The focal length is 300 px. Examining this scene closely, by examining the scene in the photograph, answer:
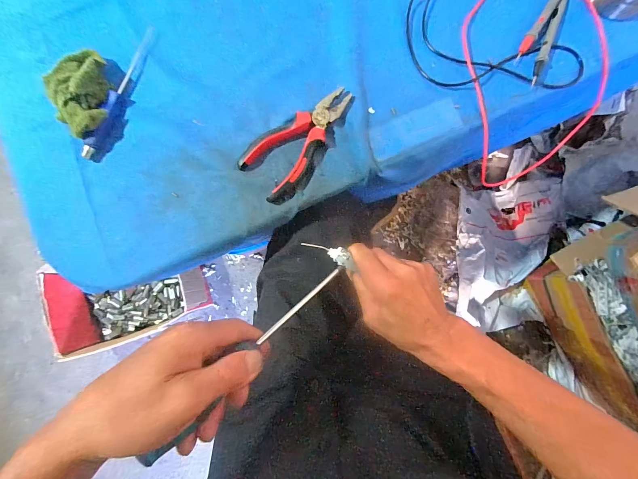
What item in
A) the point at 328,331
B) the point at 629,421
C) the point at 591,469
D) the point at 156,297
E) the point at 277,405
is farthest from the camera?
the point at 156,297

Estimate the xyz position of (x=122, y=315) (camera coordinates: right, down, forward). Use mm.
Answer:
(-633, 244, 983)

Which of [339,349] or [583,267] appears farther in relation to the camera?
[583,267]

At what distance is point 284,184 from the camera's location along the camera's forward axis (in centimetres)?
36.3

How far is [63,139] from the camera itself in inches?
15.73

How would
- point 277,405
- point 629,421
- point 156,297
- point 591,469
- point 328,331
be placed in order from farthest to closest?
point 156,297 → point 629,421 → point 328,331 → point 277,405 → point 591,469

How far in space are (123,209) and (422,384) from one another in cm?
42.1

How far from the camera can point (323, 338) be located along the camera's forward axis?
0.397m

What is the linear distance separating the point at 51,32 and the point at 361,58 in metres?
0.430

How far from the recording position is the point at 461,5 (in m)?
0.384

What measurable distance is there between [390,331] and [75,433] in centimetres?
26.2

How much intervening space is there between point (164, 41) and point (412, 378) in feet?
1.770

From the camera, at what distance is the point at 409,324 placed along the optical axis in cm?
31.0

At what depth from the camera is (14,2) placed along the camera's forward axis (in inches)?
16.62

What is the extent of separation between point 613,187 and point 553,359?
512mm

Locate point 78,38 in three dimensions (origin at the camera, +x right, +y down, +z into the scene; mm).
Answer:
(-331, -276, 419)

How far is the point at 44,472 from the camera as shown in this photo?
178 mm

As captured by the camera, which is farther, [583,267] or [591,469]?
[583,267]

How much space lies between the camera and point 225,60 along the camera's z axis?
0.407m

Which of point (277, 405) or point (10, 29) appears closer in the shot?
point (277, 405)

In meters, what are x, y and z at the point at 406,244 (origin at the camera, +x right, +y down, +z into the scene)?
(0.284, 0.015, 0.993)

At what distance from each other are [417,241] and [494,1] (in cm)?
69.0

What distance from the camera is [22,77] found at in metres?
0.412
